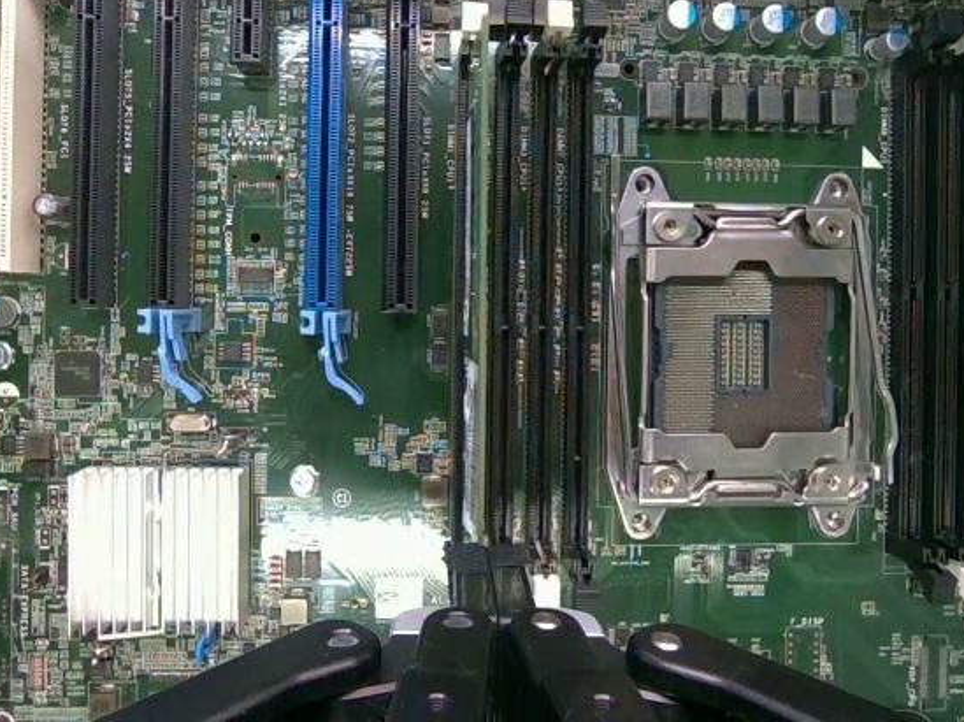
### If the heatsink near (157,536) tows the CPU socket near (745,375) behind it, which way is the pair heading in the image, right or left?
Left

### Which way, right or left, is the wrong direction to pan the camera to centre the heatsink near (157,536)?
Right

